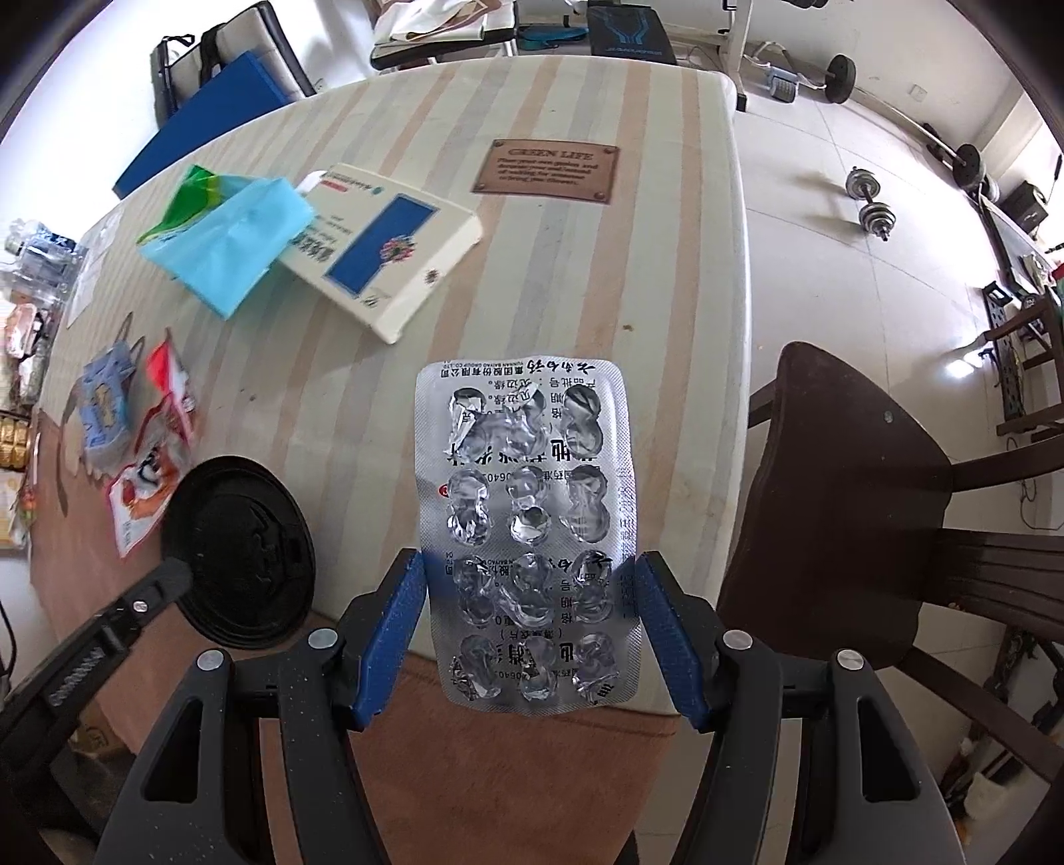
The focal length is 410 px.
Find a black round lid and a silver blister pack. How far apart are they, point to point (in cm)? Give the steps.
Black round lid: at (231, 521), depth ≈ 15.7 cm
Silver blister pack: at (523, 454), depth ≈ 11.6 cm
Gap in the image plane ≈ 14.3 cm
Depth gap = 15.7 − 11.6 = 4.1 cm
Distance = √(gap in the image plane² + depth gap²) = √(14.3² + 4.1²) = 14.9 cm
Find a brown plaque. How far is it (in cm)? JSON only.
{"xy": [519, 166], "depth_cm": 19.7}
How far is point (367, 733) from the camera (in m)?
0.167
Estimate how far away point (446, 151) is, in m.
0.206
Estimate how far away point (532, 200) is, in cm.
19.2
